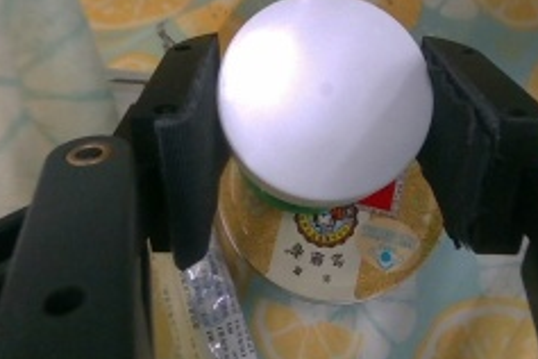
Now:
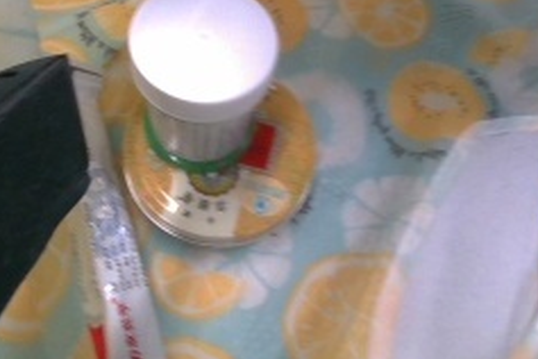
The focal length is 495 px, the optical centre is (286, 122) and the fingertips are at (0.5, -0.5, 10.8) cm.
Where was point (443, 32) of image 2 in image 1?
out of view
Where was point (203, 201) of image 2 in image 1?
[315, 253]
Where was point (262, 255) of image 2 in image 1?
[382, 302]
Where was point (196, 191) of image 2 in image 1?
[307, 242]
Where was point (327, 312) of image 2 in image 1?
out of view
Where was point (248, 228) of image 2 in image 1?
[372, 286]
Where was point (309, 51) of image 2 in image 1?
[427, 38]
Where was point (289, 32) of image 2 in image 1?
[400, 15]
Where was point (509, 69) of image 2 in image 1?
out of view
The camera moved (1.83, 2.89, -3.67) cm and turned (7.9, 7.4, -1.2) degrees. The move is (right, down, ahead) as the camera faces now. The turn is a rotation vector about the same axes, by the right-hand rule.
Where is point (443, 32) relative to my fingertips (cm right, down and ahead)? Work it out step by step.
Same point in image 1: out of view, so can't triangulate
Depth by eye ≈ 25.3 cm
Right of the camera = (x - centre x) × depth / focal length = (443 - 286) × 25.3 / 495 = 8.0 cm
Down from the camera = (y - centre y) × depth / focal length = (32 - 122) × 25.3 / 495 = -4.6 cm
From the fingertips = (right, down, depth) - fingertips = (8.0, -4.6, 25.3) - (0.5, -0.5, 10.8) = (7.5, -4.1, 14.5) cm
If I closed now, would that point be between the fingertips? no
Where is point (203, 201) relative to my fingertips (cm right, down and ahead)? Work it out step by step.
Same point in image 1: (315, 253)
Lens distortion: small
Corrected for the turn = (315, 253) rotated by (-7.9, -7.4, 1.2) degrees = (247, 330)
Parallax in y = 330 - 201 = 129 px
Pixels from centre = 330 - 122 = 208 px
Depth = (focal length × move down - pixels from centre × move ahead) / parallax = (495 × 2.89 - 208 × (-3.67)) / 129 = (1430.55 - (-763.36)) / 129 = 2193.91 / 129 = 17.0 cm
Right of the camera = (x - centre x) × depth / focal length = (203 - 286) × 17.0 / 495 = -2.9 cm
Down from the camera = (y - centre y) × depth / focal length = (201 - 122) × 17.0 / 495 = 2.7 cm
From the fingertips = (right, down, depth) - fingertips = (-2.9, 2.7, 17.0) - (0.5, -0.5, 10.8) = (-3.4, 3.2, 6.2) cm
If I closed now, would that point be between the fingertips? no
